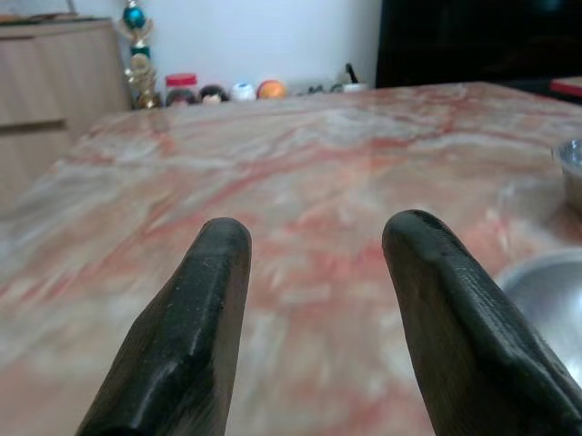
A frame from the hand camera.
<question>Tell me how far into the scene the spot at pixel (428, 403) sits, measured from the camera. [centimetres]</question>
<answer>7.7</answer>
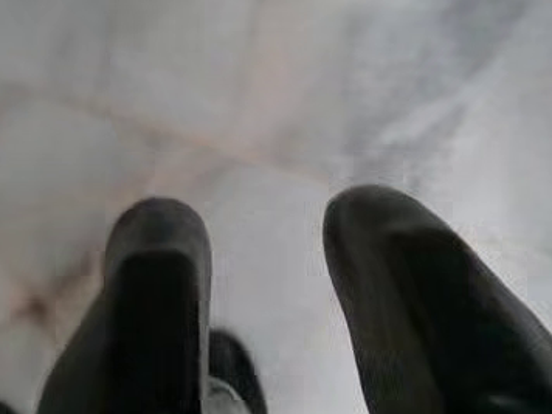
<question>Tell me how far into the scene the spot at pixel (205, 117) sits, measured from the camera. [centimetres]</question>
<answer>64.7</answer>
